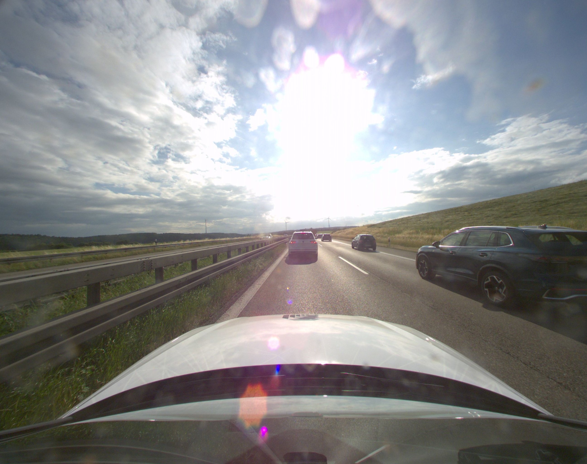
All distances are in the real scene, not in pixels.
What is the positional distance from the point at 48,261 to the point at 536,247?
900 inches

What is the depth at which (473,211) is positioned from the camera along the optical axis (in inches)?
2417

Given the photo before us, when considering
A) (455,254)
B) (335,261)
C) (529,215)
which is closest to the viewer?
(455,254)

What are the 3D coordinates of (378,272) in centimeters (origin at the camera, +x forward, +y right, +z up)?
(827, 306, -157)

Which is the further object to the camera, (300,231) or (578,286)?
(300,231)

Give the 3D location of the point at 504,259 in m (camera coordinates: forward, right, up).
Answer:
(4.26, 4.02, -0.54)

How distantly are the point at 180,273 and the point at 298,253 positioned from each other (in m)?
8.01

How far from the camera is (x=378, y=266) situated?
32.2 feet

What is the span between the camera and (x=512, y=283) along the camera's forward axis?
4135 mm

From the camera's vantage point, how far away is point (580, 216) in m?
25.7

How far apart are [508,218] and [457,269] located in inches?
1685

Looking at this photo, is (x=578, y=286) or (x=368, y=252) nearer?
(x=578, y=286)

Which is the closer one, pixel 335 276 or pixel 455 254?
pixel 455 254

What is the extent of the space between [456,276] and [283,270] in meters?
5.82

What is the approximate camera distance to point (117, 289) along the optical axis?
4687 millimetres

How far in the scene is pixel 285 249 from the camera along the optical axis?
20.8m

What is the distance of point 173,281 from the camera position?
13.6ft

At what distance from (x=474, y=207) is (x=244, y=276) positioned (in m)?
84.2

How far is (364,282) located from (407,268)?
11.7 ft

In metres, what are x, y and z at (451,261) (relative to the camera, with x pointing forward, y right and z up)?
(5.83, 4.08, -0.82)

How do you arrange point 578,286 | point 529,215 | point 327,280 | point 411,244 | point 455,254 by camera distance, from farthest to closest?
point 529,215, point 411,244, point 327,280, point 455,254, point 578,286

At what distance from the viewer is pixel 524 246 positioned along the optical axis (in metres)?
4.11

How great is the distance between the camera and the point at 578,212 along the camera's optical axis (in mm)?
28067
